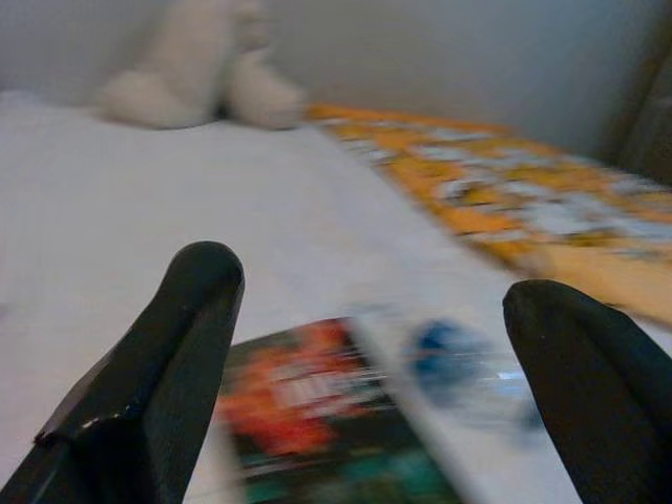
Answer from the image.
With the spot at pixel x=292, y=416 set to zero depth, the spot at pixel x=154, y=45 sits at 638 millimetres.
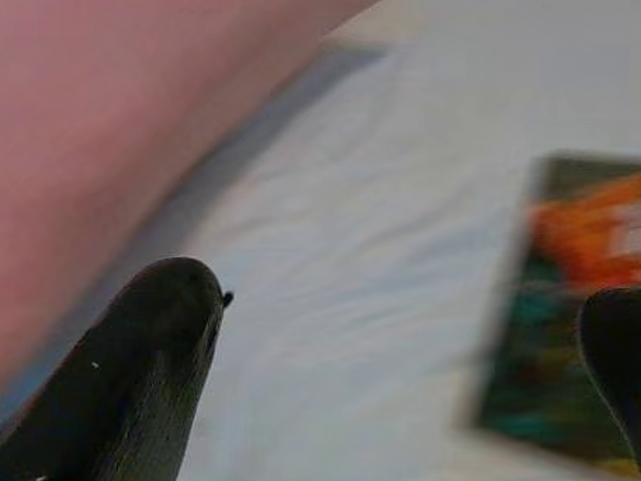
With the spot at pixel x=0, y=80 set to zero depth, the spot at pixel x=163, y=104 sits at 40 millimetres.
